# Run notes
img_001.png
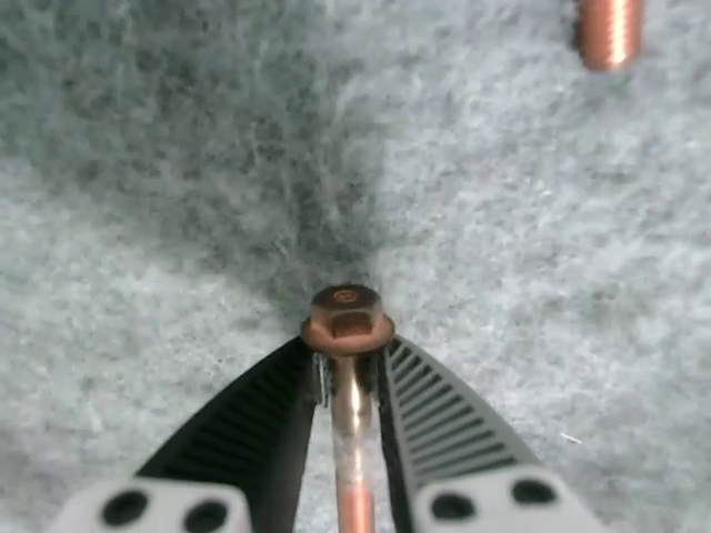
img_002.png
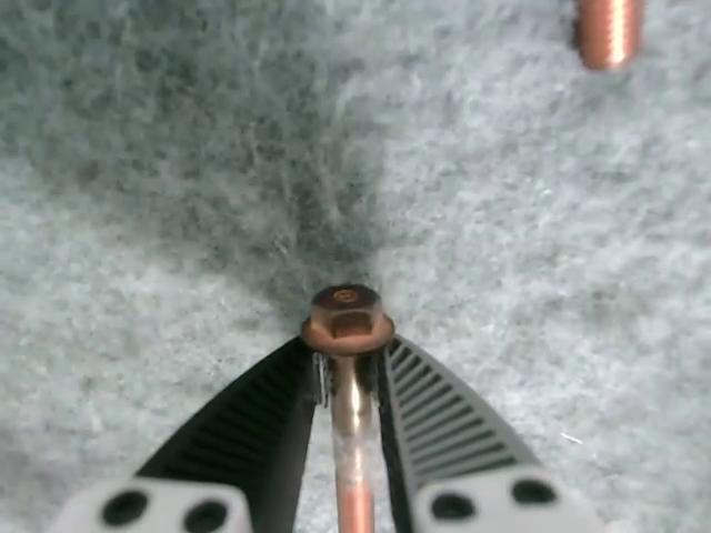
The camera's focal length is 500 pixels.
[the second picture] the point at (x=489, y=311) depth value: 122 mm
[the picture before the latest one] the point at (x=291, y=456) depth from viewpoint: 96 mm
